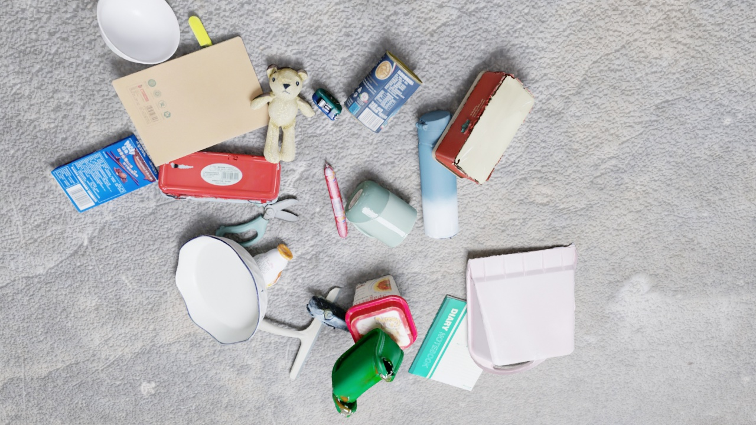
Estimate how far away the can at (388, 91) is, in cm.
86.3
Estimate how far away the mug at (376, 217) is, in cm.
96.0
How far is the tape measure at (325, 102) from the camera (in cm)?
87.6
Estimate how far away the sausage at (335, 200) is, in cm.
97.2
